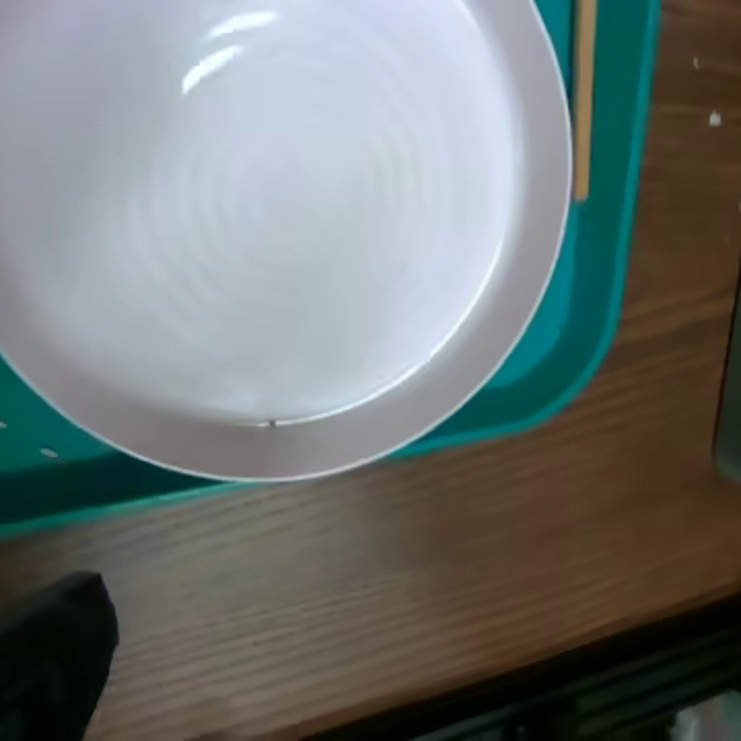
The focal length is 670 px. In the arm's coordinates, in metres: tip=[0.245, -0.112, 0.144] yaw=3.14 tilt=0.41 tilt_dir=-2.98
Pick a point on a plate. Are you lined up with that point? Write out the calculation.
Plate: pixel (248, 229)
Spot straight below the gripper: (251, 313)
Gap right in the image ≈ 0.001 m
Gap up in the image ≈ 0.028 m
Image right, in the arm's axes = (cos(yaw), sin(yaw)) = (cos(3.14), sin(3.14)) = (-1.000, 0.002)
Image up, in the arm's axes = (-sin(yaw), cos(yaw)) = (-0.002, -1.000)
Move = gap right × image right + gap up × image up = 0.001 × (-1.000, 0.002) + 0.028 × (-0.002, -1.000) = (-0.001, -0.028) m
Goal = tip + move = (0.245, -0.112) + (-0.001, -0.028) = (0.244, -0.140) m
Length of the move = √((-0.001)² + (-0.028)²) = 0.028 m
Lined up (within 0.02 m)? 0.028 ≥ 0.02, so no
